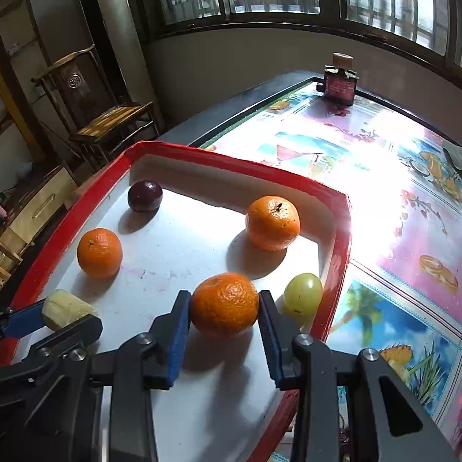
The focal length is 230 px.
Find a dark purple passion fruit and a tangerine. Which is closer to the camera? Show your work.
Dark purple passion fruit: pixel (145, 195), depth ≈ 17.1 cm
Tangerine: pixel (225, 304), depth ≈ 10.3 cm
Compare the depths: 10.3 < 17.1
Closer to the camera: tangerine
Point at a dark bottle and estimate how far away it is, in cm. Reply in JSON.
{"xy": [339, 82], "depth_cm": 26.1}
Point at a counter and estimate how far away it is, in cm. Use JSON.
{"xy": [408, 227], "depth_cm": 15.4}
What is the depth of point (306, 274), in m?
0.13
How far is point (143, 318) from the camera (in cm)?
13.9
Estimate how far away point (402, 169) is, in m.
0.19
